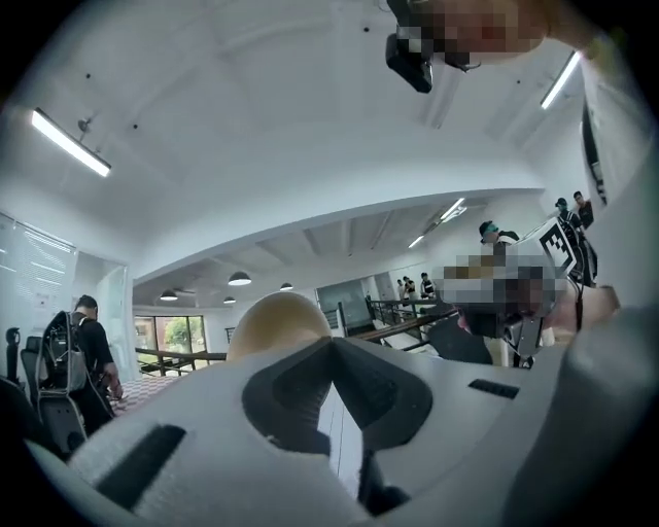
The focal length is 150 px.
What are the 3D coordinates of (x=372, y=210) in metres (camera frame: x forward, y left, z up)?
(1.548, -0.454, 0.531)

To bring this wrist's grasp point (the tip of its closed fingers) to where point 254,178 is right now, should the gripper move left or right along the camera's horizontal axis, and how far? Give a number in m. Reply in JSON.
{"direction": "left", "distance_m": 0.901}

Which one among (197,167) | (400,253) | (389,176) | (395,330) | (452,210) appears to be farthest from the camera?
(400,253)

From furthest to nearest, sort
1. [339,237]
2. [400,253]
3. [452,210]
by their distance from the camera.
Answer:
[400,253]
[339,237]
[452,210]

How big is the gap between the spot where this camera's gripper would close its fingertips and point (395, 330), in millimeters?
1352

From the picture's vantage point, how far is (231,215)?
1.57 meters

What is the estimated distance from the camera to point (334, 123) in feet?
5.29

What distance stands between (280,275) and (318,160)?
543.6 centimetres

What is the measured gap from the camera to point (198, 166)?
70.08 inches

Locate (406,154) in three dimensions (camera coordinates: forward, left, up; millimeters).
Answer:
(1510, -911, 1255)

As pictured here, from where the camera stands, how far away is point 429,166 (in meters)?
1.48

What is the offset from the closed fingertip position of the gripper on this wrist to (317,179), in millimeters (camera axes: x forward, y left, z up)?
(1436, 126, 927)

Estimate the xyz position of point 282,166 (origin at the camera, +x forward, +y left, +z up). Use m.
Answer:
(1.634, 0.544, 1.127)

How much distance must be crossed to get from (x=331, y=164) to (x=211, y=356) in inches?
96.61

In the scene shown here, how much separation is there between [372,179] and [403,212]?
318.8cm

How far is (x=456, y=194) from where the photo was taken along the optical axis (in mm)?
1473

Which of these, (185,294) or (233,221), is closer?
(233,221)

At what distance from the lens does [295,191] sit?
154.5 cm

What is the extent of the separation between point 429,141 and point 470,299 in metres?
2.40

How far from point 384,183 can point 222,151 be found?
90.96 inches

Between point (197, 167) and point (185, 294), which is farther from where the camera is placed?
point (185, 294)

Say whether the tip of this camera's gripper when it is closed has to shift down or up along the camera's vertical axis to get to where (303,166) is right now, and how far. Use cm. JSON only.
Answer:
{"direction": "up", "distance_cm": 113.9}

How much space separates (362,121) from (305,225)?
158.5 centimetres

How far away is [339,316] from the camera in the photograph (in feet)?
19.30

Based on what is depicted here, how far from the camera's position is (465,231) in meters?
4.19

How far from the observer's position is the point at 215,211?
1.61m

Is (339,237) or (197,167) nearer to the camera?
(197,167)
